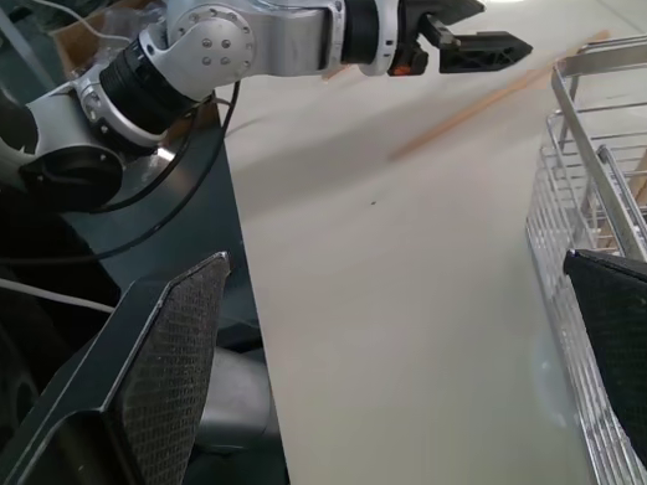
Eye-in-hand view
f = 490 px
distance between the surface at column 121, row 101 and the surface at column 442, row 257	24.9 cm
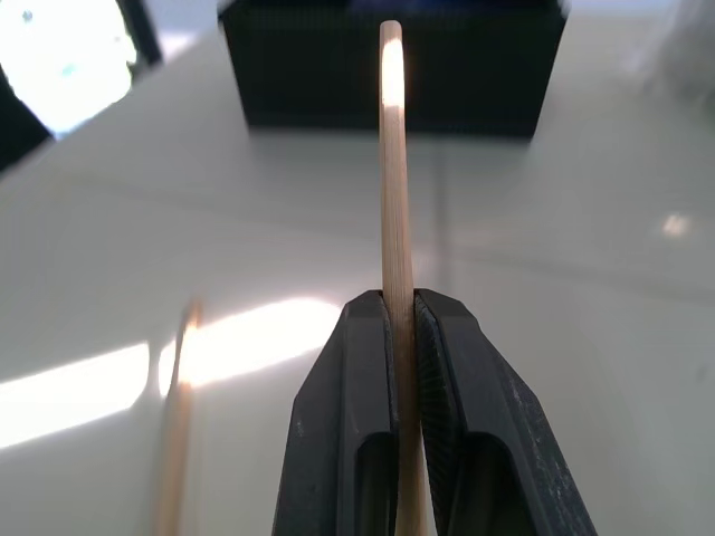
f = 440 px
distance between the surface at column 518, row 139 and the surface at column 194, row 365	24.9 cm
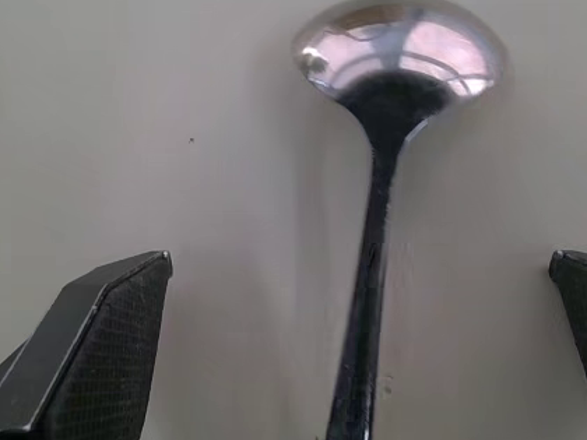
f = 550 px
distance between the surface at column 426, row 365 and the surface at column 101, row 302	5.6 cm
